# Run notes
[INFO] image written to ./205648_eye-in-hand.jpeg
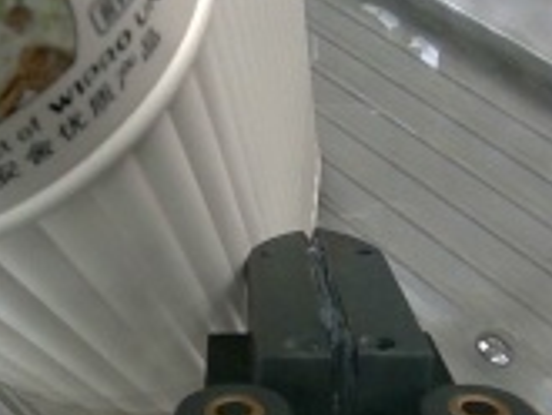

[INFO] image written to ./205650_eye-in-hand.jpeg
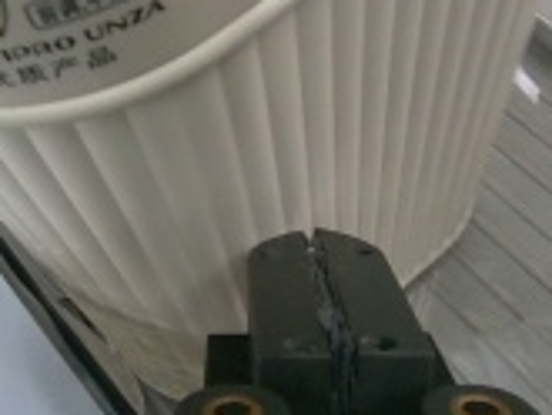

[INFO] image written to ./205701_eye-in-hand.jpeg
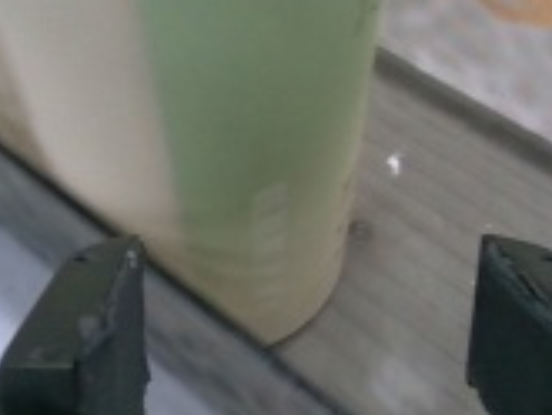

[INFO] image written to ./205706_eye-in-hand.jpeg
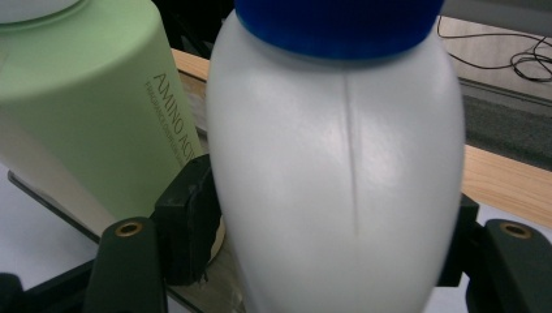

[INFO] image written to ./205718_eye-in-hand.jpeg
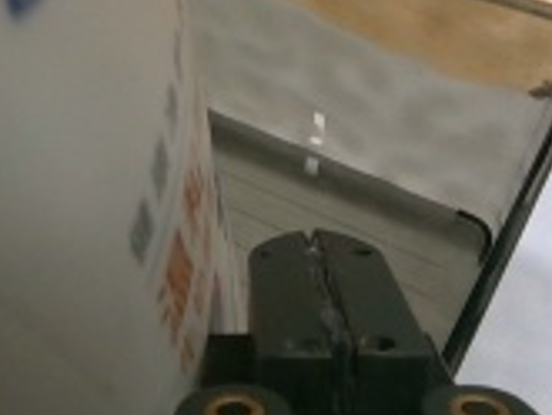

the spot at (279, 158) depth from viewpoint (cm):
22.7
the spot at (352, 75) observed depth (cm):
19.5
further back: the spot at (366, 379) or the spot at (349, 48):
spot at (349, 48)
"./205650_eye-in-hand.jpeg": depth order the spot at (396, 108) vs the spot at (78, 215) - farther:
spot at (396, 108)
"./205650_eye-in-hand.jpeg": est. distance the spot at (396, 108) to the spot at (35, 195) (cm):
5.1
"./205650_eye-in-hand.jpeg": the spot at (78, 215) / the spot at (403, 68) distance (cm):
4.5
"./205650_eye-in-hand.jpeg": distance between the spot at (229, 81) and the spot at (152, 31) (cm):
1.4
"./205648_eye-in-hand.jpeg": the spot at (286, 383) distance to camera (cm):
8.0
